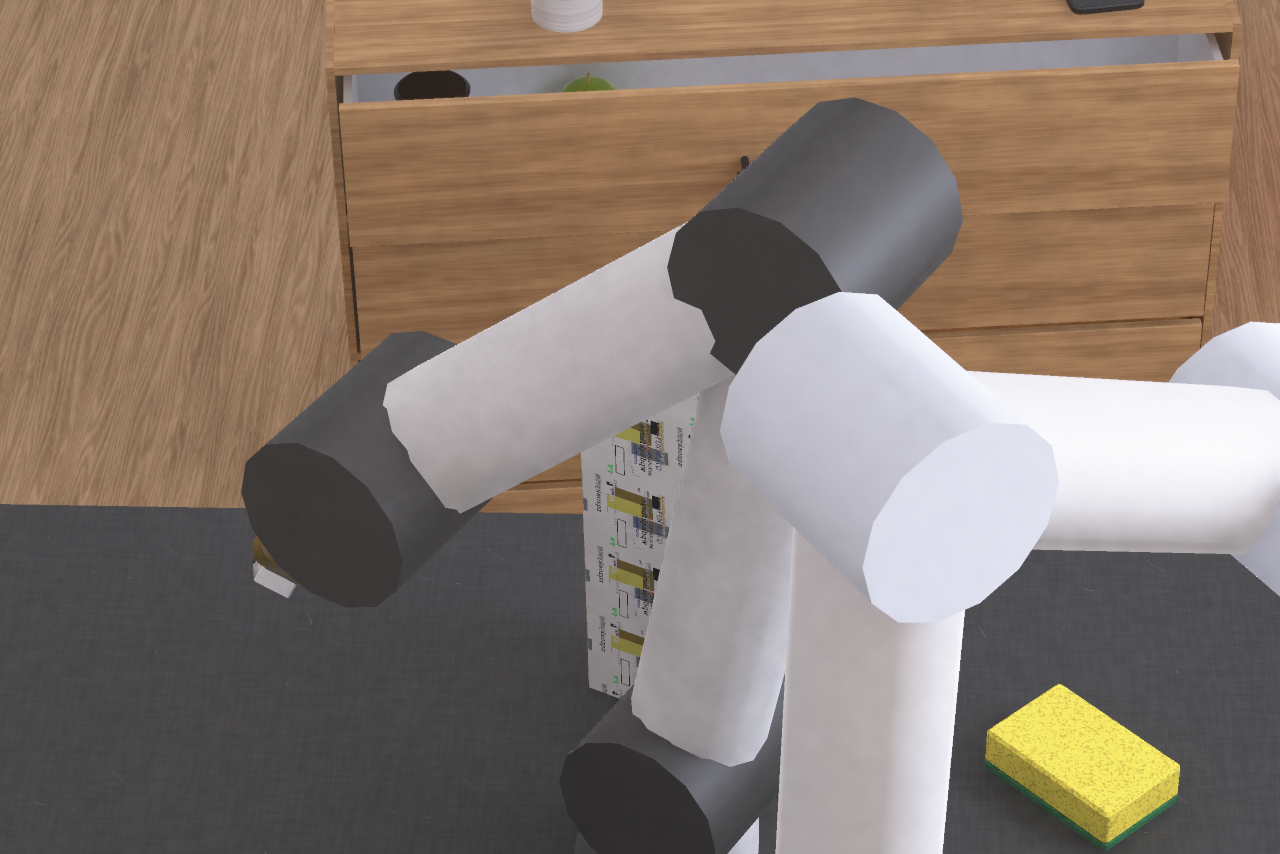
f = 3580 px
In this image, the depth of the sponge @ (1082, 767) is roughly 2.22 m.
Of the spot at pixel (640, 570) and the spot at pixel (217, 97), the shallower in depth is the spot at pixel (640, 570).
Measured from the camera, the spot at pixel (998, 664) is 2.34 m away.
Between the spot at pixel (167, 251) and the spot at pixel (1156, 786), the one that lies farther from the camera is the spot at pixel (167, 251).
In this image, the depth of the spot at pixel (598, 799) is roughly 2.09 m.
